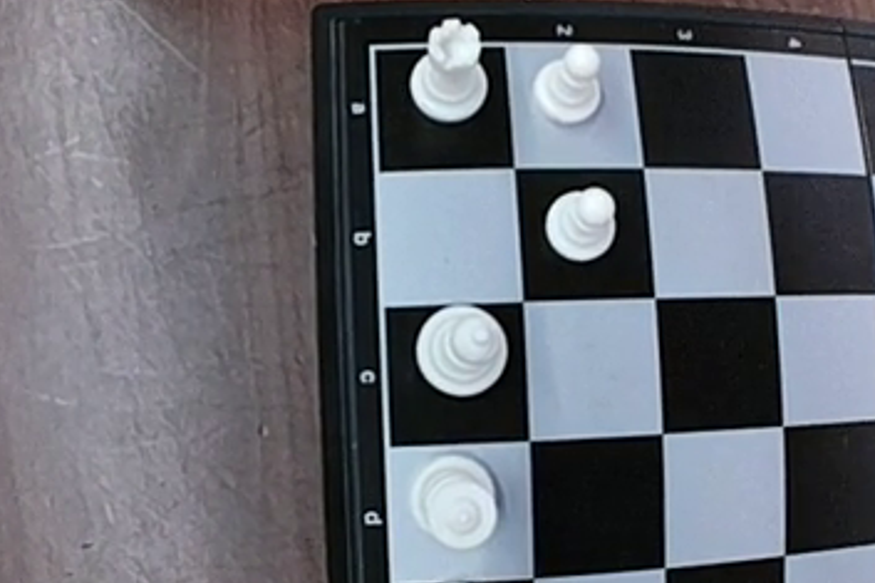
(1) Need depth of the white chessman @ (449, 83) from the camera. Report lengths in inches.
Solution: 7.2 inches
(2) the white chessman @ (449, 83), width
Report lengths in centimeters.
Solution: 1.7 centimeters
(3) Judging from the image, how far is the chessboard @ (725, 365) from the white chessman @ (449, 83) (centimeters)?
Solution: 9.2 centimeters
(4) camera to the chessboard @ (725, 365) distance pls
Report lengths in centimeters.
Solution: 18.9 centimeters
